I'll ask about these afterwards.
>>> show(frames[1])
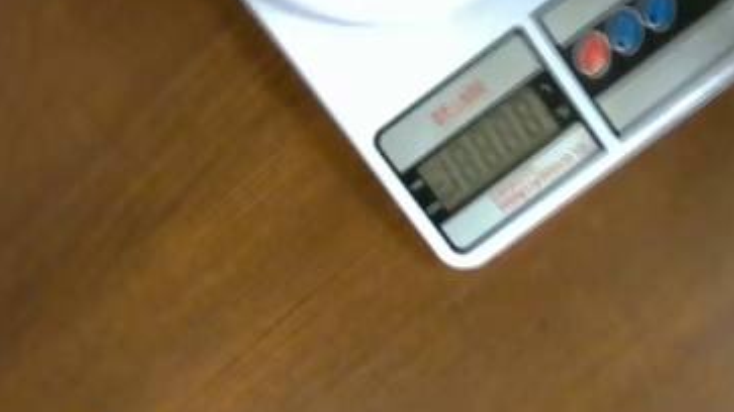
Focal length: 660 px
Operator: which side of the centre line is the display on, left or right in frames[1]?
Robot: Right
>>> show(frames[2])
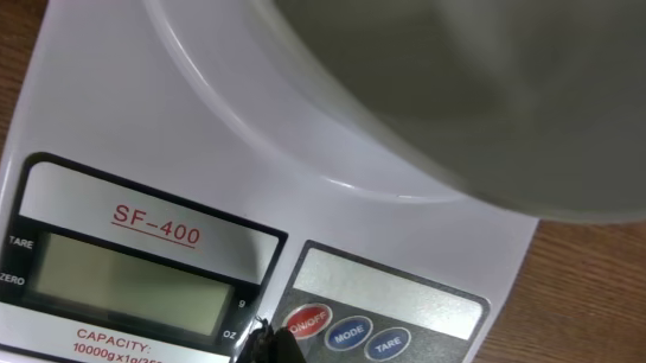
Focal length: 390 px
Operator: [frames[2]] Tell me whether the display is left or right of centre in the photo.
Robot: Left
